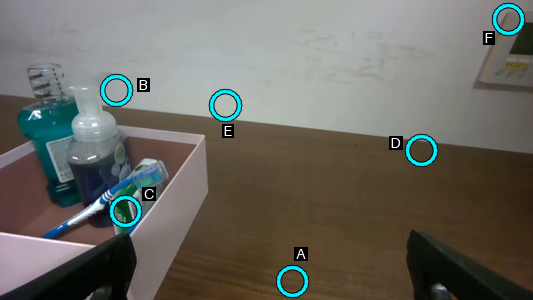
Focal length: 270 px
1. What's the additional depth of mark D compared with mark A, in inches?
Around 11.1 inches, I think.
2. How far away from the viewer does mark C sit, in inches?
Mark C sits about 11.7 inches away.
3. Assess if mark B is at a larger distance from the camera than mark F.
yes
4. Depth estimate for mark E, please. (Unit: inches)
Mark E sits about 25.0 inches away.
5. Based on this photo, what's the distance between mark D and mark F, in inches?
Straight line: 10.5 inches.
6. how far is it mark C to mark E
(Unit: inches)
About 15.1 inches apart.
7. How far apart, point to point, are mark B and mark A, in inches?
Best guess: 24.0 inches.
